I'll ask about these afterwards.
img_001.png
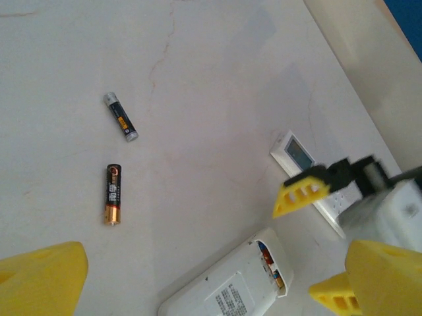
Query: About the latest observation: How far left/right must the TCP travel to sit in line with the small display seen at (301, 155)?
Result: Right: 11.1 cm.
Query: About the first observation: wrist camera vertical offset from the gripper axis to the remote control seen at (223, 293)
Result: Down: 9.9 cm.
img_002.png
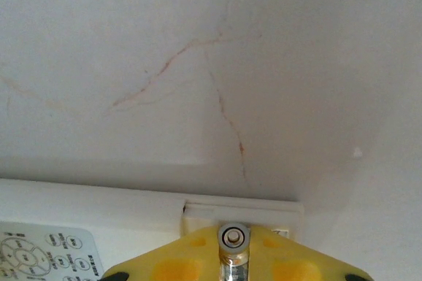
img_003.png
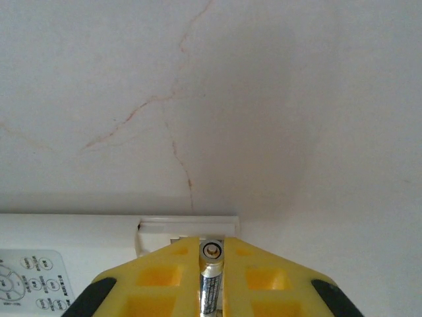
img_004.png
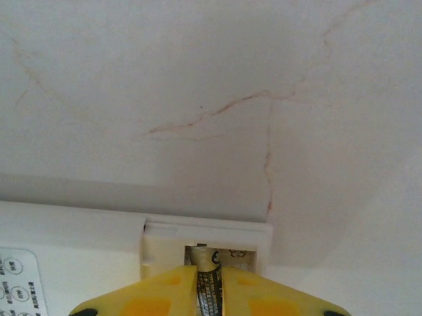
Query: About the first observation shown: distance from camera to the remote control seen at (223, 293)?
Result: Approx. 18.8 cm.
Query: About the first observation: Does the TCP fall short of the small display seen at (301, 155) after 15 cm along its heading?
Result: Yes.
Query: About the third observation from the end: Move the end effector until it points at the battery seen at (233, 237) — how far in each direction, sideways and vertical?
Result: Left: 0.1 cm; up: 0.8 cm.
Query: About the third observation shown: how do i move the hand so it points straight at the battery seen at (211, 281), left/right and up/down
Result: Left: 0.1 cm; down: 0.7 cm.
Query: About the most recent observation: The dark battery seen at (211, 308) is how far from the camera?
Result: Approx. 9.1 cm.
